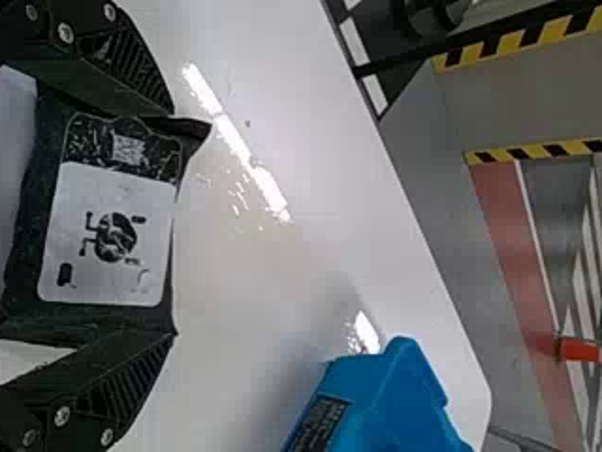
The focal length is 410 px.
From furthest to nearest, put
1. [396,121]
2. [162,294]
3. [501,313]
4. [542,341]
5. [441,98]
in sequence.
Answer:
[542,341], [501,313], [441,98], [396,121], [162,294]

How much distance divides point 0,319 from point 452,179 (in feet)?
7.948

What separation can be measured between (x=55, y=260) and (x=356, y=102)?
0.304m

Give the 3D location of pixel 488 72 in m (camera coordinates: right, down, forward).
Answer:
(0.978, -0.802, 2.072)

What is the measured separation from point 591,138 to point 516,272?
1.545 meters

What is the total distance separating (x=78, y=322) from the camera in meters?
0.204

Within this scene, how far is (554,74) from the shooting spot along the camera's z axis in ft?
6.257

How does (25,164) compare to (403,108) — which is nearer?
(25,164)

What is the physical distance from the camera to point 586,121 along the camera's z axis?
1963mm

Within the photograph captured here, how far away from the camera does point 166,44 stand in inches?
10.26

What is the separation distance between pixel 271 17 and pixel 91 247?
22.9 centimetres

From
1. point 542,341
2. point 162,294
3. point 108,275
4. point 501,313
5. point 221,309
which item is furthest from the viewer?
point 542,341

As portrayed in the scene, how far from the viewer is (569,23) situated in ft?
5.723

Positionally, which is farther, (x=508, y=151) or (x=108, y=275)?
(x=508, y=151)

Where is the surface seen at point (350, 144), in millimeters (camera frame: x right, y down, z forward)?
(49, -80, 395)

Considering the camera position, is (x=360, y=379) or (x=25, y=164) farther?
(x=360, y=379)

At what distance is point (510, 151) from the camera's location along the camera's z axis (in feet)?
7.501

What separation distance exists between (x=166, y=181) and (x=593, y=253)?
7.352 meters

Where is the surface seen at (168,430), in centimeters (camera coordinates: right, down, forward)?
(-8.4, 13.0, 26.2)

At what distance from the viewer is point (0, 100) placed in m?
0.202

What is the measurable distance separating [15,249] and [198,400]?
0.149 m

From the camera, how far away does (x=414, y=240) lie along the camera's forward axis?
0.486 m

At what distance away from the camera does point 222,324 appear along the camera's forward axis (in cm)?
29.2
